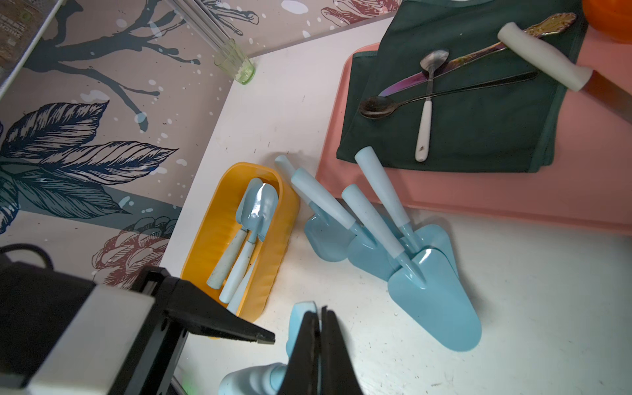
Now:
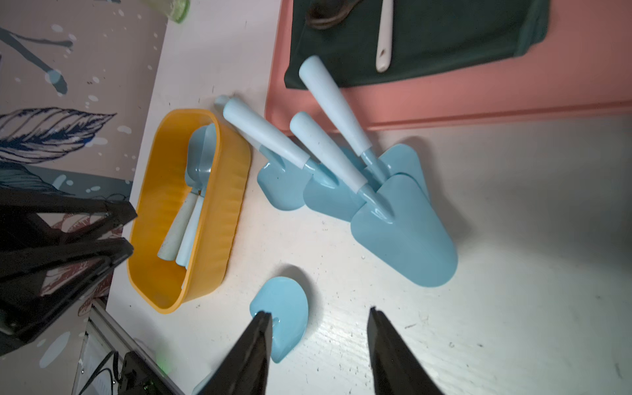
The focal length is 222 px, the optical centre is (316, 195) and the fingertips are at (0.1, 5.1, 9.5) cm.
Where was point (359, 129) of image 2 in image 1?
[400, 206]
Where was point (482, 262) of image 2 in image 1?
[501, 335]
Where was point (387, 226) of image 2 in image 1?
[420, 291]
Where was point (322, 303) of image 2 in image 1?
[355, 351]
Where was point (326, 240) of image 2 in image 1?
[362, 293]
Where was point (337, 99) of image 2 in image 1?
[383, 179]
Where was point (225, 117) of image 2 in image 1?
[292, 181]
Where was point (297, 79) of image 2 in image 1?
[347, 154]
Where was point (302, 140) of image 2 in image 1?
[351, 207]
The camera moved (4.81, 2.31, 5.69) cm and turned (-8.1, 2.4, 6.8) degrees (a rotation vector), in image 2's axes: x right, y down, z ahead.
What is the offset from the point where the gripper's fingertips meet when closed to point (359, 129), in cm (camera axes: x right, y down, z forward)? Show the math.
Match in image 1: (400, 206)
Lens distortion: small, but non-square pixels can throw off triangulation
Depth ≈ 21.6 cm
Right of the camera ≈ 4.1 cm
Down from the camera ≈ -6.0 cm
From the fingertips = (right, down, depth) - fingertips = (4.1, -6.0, 21.6) - (0.1, 5.1, 9.5) = (4.0, -11.1, 12.1) cm
Is that point where the fingertips would close? no
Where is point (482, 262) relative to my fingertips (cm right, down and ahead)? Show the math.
Match in image 1: (501, 335)
Lens distortion: small, but non-square pixels can throw off triangulation
Depth ≈ 17.8 cm
Right of the camera ≈ 13.3 cm
Down from the camera ≈ 5.1 cm
From the fingertips = (right, down, depth) - fingertips = (13.3, 5.1, 17.8) - (0.1, 5.1, 9.5) = (13.2, 0.0, 8.3) cm
Is that point where the fingertips would close? no
